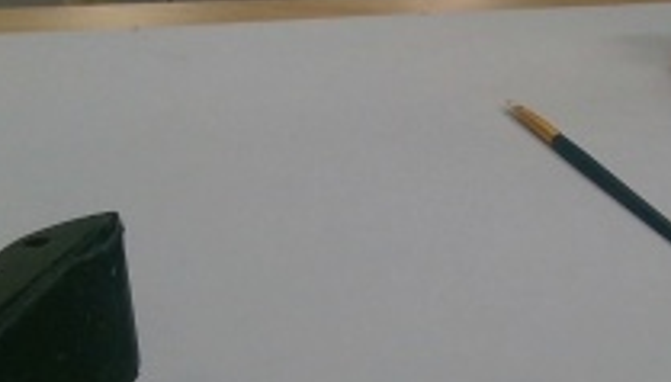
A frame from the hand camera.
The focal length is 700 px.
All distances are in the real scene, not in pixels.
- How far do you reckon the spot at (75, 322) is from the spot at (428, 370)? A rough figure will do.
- 6 inches
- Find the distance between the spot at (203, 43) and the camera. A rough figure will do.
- 16 inches
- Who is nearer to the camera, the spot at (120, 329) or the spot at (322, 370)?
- the spot at (120, 329)
